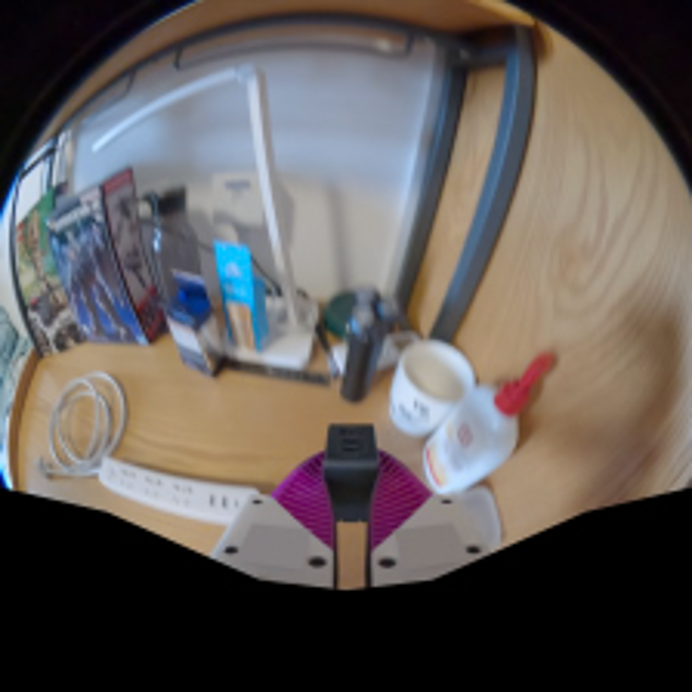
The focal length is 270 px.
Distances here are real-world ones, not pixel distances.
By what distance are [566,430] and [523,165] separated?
0.262 meters

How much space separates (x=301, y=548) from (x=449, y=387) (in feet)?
0.888

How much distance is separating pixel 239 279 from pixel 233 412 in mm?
172

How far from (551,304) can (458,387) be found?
0.499ft

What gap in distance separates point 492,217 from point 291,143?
32.6cm

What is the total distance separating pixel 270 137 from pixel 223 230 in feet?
0.773

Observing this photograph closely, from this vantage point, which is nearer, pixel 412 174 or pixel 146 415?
pixel 146 415

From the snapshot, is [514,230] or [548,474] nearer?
[548,474]

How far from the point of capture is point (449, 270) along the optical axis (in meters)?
0.377

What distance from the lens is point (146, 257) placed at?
33.8 cm

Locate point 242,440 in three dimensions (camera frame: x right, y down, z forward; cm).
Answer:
(-12.9, 11.8, 30.4)

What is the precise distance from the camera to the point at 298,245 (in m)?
0.473

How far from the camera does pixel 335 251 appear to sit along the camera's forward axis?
1.611ft

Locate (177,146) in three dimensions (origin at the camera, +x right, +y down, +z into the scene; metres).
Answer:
(-0.292, -0.343, 0.290)

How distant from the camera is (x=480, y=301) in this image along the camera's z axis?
30.1 cm

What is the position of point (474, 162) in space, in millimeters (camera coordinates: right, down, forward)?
(174, -250, 273)

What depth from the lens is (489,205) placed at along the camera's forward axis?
222 mm

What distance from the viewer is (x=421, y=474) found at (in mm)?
298

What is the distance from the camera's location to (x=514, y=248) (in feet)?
0.760

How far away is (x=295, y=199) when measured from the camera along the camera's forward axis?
0.409 m

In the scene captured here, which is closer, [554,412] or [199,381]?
[554,412]

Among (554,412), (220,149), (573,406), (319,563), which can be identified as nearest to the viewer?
(319,563)

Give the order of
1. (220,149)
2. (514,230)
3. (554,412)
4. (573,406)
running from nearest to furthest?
(573,406)
(554,412)
(514,230)
(220,149)
